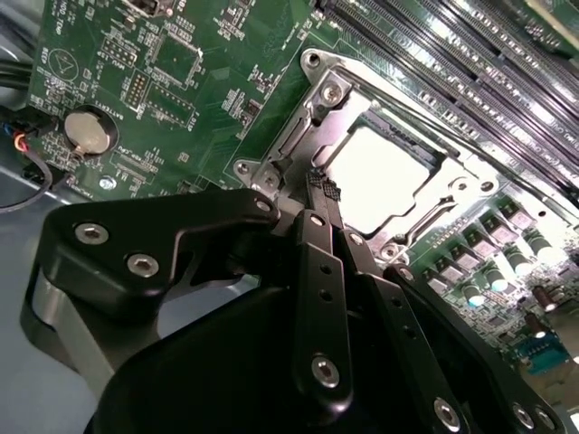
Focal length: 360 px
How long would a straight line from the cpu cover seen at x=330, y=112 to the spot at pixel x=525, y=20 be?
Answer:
7.2 centimetres
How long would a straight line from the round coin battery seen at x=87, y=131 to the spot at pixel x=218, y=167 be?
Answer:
5.8 centimetres
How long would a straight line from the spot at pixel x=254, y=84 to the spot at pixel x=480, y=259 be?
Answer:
13.8 centimetres
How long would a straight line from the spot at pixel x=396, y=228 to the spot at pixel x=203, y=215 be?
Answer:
10.3 centimetres
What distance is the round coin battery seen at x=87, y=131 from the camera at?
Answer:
15.5 centimetres
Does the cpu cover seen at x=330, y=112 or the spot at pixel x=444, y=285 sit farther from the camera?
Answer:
the spot at pixel x=444, y=285
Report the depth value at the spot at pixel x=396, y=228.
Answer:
16.8 centimetres
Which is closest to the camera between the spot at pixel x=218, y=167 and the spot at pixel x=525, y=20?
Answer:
the spot at pixel x=525, y=20
